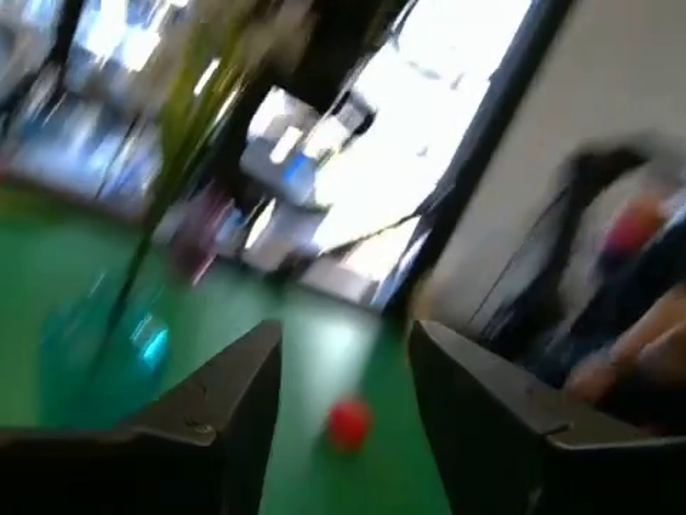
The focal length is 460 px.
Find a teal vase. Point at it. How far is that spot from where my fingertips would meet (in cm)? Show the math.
Where the fingertips would meet: at (342, 343), depth ≈ 11.0 cm
Teal vase: at (100, 372), depth ≈ 31.2 cm
Forward = object depth - fingertip depth = 31.2 - 11.0 = 20.2 cm
Right of the fingertips ≈ -14.4 cm
Down from the fingertips ≈ 5.5 cm
Straight-line distance = sqrt(forward^2 + right^2 + down^2) = sqrt(20.2^2 + (-14.4)^2 + 5.5^2) = 25.4 cm
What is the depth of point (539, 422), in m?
0.062
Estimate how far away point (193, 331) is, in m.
0.550
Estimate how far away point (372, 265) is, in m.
0.852
